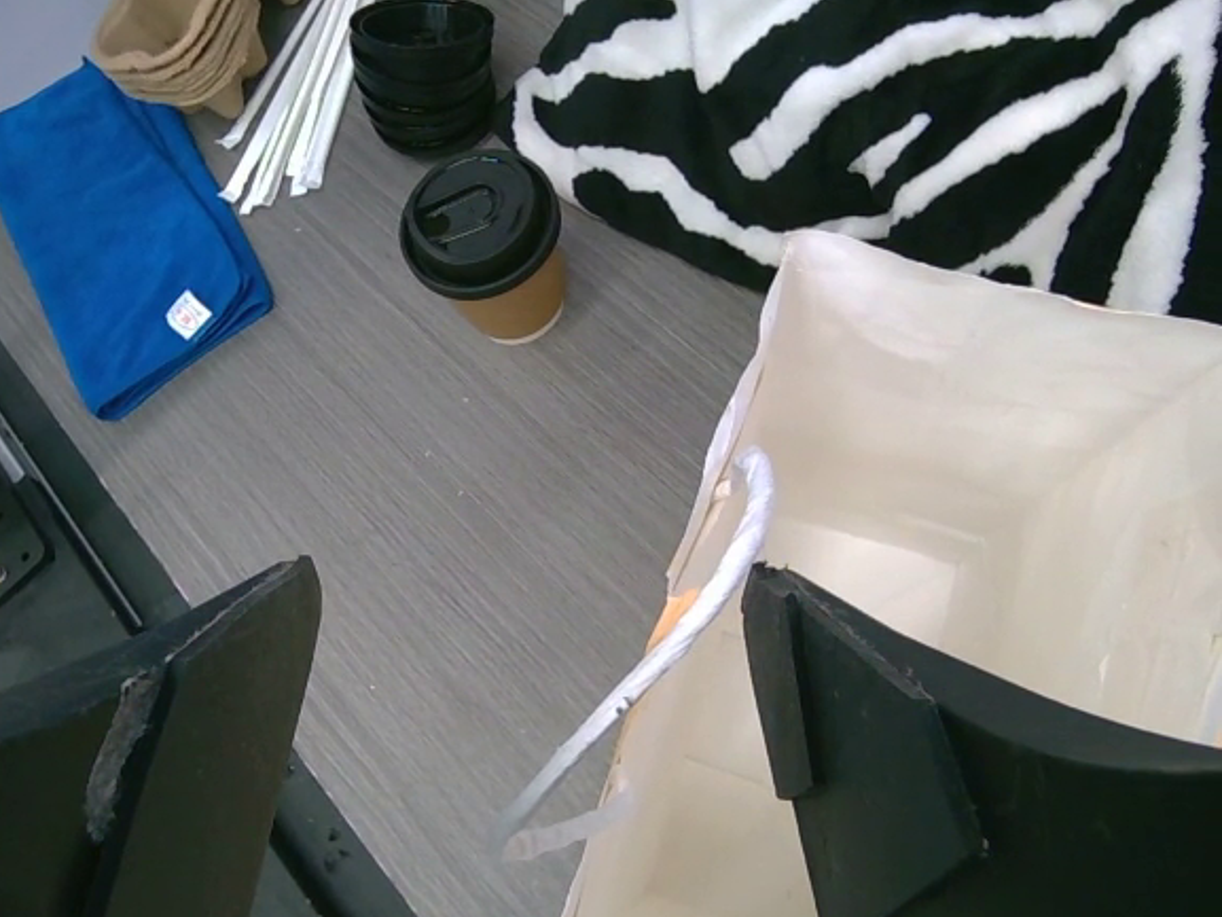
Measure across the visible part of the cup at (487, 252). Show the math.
True size ≈ 8.0 cm
Edge pixels: (449, 299), (547, 180)
Apparent size = √((547 − 449)² + (299 − 180)²) = 154 px
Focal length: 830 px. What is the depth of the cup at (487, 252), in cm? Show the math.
Depth = focal length × true size / apparent size = 830 × 8.0 / 154 = 43.1 cm
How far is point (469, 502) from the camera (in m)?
0.501
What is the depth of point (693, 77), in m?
0.442
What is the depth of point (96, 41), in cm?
58.5
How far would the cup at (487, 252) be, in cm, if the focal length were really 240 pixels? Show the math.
Depth = focal length × true size / apparent size = 240 × 8.0 / 154 = 12.5 cm
